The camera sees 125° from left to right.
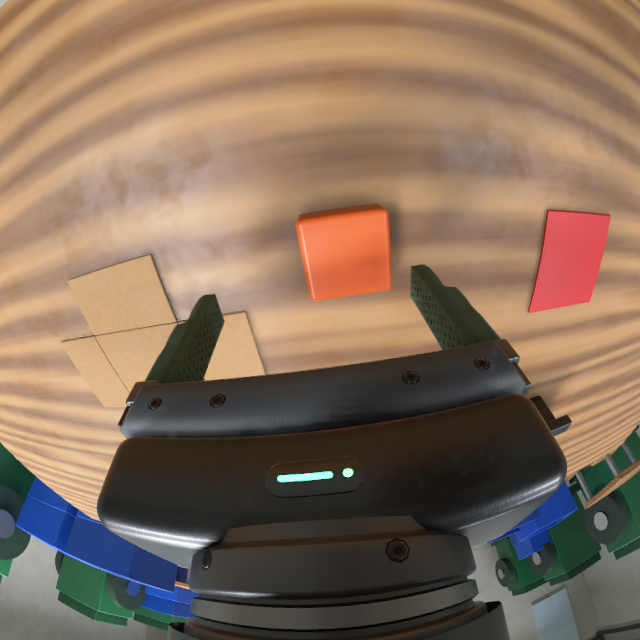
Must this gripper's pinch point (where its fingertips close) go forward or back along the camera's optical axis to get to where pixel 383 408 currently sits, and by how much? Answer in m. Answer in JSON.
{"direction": "back", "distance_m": 0.099}

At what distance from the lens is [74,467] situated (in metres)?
0.40

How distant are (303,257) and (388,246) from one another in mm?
53

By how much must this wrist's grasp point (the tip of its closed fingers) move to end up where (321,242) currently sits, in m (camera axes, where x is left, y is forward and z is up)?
(-0.004, 0.007, 0.031)

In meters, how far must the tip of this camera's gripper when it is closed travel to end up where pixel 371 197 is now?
0.07

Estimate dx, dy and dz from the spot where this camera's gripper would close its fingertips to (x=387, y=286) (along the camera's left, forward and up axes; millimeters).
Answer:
(-48, 25, 7)

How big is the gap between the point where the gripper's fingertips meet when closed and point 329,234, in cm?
3.7

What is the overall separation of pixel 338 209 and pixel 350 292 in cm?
5.4

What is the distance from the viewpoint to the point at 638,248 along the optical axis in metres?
0.19

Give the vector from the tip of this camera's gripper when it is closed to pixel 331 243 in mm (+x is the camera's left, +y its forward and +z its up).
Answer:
(-10, 8, 31)

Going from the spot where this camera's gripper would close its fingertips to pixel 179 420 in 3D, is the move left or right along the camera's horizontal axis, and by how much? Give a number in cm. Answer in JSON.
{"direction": "left", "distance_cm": 3.3}

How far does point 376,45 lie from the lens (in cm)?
12.0

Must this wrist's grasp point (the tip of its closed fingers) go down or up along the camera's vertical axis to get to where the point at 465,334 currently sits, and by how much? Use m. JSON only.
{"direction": "down", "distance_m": 0.020}

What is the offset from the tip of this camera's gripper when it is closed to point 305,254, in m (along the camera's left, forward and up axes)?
(0.005, 0.011, 0.025)

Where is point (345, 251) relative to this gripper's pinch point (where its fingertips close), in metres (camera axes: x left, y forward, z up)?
(-0.019, 0.011, 0.027)

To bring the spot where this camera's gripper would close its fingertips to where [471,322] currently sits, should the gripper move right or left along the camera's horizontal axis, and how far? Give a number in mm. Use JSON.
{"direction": "right", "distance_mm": 63}

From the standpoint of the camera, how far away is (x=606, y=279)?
0.21 metres

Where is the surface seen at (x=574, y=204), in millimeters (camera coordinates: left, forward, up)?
(-221, 173, 100)

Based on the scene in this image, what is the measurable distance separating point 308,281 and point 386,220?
0.202 feet

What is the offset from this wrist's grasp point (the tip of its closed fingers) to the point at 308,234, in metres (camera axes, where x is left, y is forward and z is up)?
(0.003, 0.004, 0.035)
